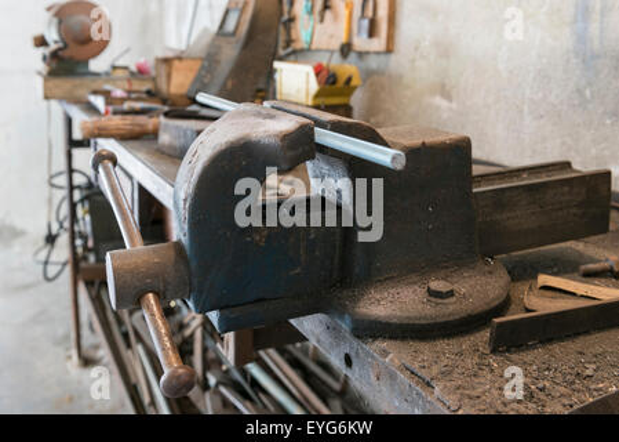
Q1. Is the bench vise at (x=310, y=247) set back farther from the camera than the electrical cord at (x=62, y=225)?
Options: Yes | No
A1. No

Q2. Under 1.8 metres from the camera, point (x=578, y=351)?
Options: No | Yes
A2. Yes

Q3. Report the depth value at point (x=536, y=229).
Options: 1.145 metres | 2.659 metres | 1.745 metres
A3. 1.145 metres

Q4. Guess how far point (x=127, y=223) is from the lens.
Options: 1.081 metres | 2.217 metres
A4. 1.081 metres

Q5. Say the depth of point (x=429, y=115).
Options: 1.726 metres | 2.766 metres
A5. 1.726 metres

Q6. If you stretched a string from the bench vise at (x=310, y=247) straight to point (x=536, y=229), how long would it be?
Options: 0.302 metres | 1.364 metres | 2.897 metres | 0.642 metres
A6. 0.302 metres

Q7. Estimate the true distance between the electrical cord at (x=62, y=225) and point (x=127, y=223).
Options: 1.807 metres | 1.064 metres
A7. 1.807 metres

